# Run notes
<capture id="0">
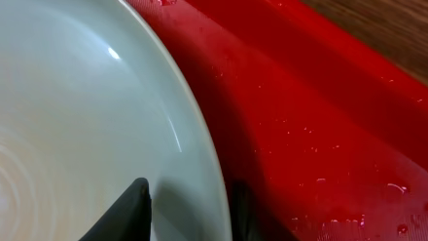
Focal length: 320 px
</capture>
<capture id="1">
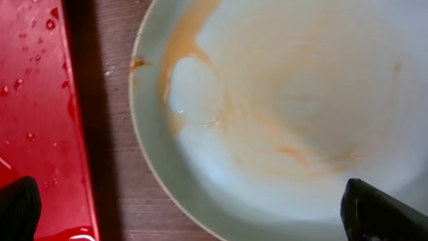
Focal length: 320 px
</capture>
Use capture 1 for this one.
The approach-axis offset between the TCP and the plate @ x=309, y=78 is 9.2 cm.
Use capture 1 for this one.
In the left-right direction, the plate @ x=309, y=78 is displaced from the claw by 6.8 cm to the right.
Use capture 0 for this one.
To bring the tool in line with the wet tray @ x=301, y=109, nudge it right.
